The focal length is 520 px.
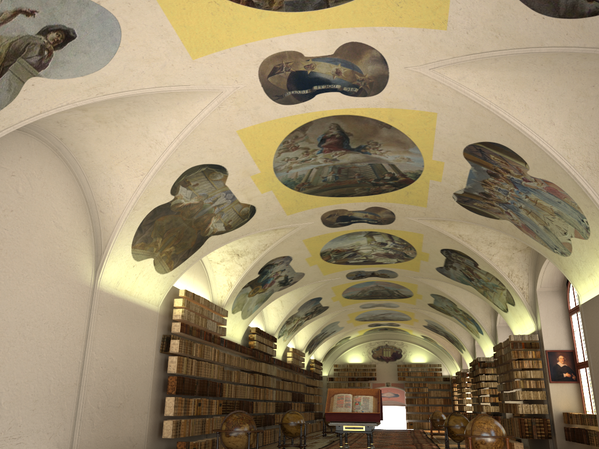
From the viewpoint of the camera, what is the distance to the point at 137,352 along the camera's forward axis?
13.4m

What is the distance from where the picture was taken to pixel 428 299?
27204 millimetres

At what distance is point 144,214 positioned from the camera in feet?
39.8

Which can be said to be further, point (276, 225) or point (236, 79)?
point (276, 225)

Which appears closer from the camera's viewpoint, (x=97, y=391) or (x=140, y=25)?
(x=140, y=25)

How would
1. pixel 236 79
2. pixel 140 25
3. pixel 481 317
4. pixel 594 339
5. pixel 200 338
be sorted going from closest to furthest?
1. pixel 140 25
2. pixel 236 79
3. pixel 594 339
4. pixel 200 338
5. pixel 481 317

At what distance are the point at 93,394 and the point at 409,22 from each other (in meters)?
9.83

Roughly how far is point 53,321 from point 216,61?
6.01 m

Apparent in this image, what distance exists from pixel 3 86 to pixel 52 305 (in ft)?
14.9

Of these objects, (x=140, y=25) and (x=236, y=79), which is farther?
(x=236, y=79)

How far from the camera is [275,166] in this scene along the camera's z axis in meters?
13.1

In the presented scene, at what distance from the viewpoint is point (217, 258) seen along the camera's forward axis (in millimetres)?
18347

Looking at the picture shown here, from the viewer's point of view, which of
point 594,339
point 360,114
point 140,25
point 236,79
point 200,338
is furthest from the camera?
point 200,338

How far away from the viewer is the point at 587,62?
26.8 feet

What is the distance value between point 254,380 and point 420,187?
1183 centimetres

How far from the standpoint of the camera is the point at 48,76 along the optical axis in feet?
26.1

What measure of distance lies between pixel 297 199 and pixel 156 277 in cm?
455

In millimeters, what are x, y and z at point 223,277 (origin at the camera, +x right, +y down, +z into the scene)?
(-2761, 1573, 18907)

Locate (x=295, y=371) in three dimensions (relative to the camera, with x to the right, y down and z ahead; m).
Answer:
(-0.22, 8.09, 30.67)

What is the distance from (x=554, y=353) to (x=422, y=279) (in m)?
8.15

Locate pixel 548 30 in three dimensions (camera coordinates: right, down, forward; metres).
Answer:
(3.53, -2.89, 7.35)

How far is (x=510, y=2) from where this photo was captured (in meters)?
7.19

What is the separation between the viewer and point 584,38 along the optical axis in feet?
23.4
